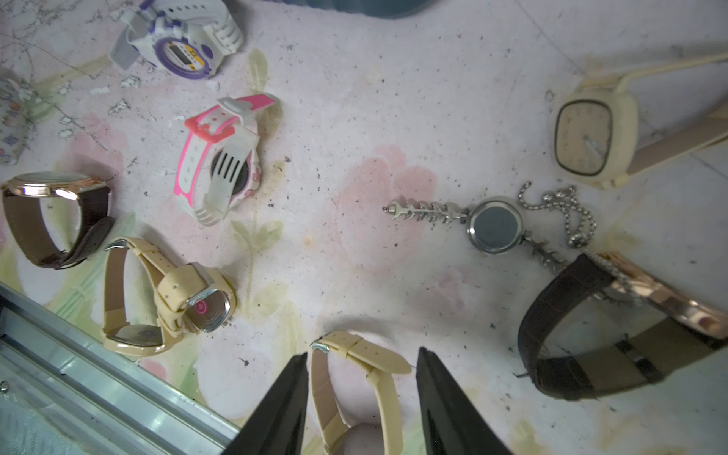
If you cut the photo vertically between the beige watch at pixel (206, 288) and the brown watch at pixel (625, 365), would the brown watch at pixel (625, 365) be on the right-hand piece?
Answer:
yes
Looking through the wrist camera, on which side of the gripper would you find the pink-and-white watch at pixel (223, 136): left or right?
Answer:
left
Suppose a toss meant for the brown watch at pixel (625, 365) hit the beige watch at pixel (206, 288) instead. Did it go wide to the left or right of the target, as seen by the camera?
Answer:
left
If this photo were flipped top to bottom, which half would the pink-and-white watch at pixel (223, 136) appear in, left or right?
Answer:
left
